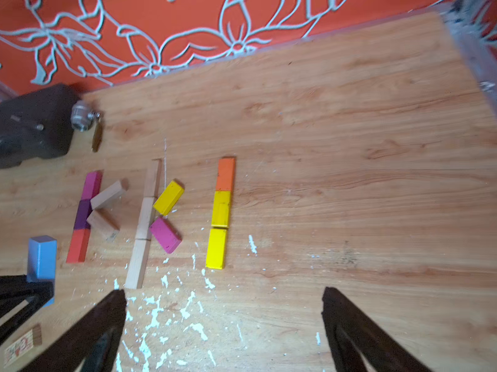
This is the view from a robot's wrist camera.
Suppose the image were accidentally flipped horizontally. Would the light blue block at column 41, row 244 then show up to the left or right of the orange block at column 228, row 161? right
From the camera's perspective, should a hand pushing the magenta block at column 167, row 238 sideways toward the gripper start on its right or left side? left
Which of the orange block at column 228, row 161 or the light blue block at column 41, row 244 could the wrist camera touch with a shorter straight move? the light blue block
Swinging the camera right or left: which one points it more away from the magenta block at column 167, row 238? right
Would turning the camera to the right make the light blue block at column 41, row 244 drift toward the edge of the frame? yes
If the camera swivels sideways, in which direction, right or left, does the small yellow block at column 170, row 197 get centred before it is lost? left
